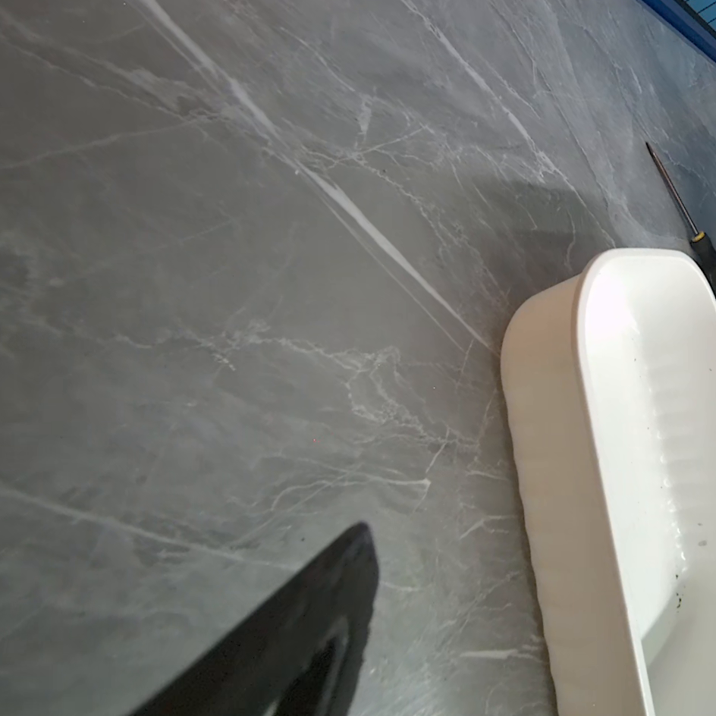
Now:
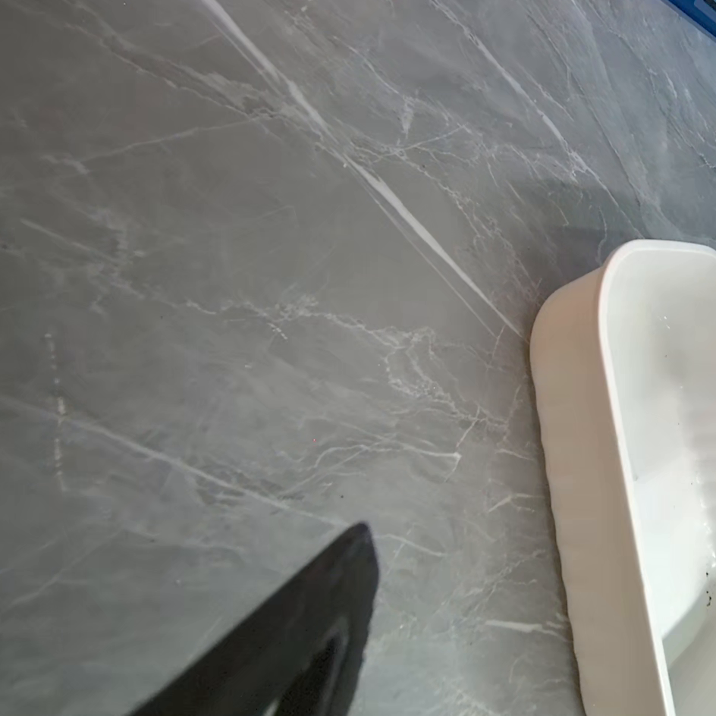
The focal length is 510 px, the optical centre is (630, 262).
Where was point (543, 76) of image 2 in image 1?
[508, 71]
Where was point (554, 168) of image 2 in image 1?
[521, 169]
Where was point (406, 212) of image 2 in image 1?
[365, 222]
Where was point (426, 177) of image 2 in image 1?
[387, 182]
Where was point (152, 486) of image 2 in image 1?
[80, 551]
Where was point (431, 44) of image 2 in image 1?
[388, 36]
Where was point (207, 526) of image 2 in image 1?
[148, 589]
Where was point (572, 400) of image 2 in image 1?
[548, 417]
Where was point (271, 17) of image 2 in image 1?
[206, 4]
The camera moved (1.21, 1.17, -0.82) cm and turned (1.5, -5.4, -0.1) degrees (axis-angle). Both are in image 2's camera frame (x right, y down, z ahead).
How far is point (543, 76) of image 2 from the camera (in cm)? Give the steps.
In image 1: (508, 71)
Lens distortion: small, but non-square pixels can throw off triangulation
Depth by eye ≈ 34.9 cm
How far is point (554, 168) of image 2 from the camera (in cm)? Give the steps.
In image 1: (521, 169)
Lens distortion: small
With the camera's turn undone = (521, 169) rotated by (-1.5, 5.4, 0.1) degrees = (571, 184)
Shift in x = 571 − 554 = 17 px
Pixels from centre = 571 − 630 = -59 px
Depth = (focal length × move right − pixels from centre × move ahead) ÷ shift = (510 × 1.21 − (-59) × (-0.82)) ÷ 17 = (617.1 − 48.38) ÷ 17 = 568.72 ÷ 17 = 33.5 cm
